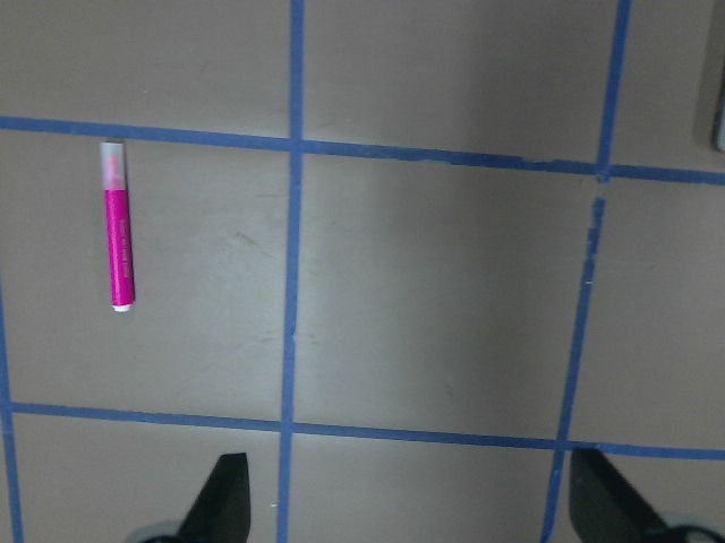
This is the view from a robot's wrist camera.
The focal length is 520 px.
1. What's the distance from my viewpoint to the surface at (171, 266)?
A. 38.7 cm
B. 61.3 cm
A
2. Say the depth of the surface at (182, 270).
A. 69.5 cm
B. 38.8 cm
B
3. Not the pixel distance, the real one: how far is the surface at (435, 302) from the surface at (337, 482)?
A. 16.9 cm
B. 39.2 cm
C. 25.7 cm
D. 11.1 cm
A
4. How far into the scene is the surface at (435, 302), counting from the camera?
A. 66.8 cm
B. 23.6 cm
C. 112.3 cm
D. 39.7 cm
D
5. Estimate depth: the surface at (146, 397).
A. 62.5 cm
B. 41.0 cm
B
